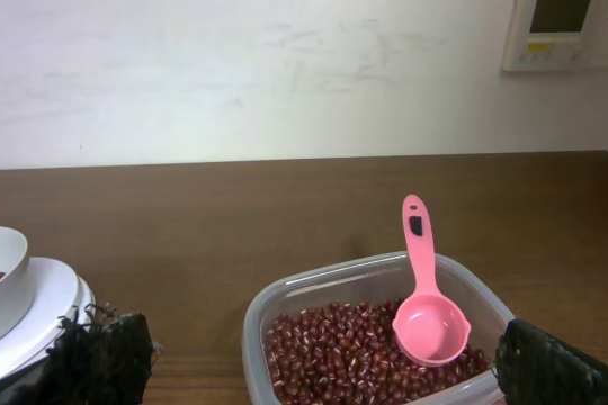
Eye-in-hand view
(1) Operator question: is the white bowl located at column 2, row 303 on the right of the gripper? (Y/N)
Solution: N.
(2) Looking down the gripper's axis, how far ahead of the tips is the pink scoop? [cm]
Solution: Around 11.4 cm.
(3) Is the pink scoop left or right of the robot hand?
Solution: Right.
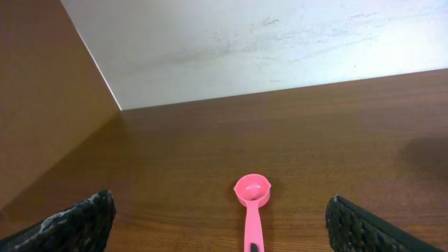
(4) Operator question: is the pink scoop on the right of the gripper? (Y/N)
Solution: Y.
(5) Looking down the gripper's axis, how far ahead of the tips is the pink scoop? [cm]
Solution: Around 17.4 cm.
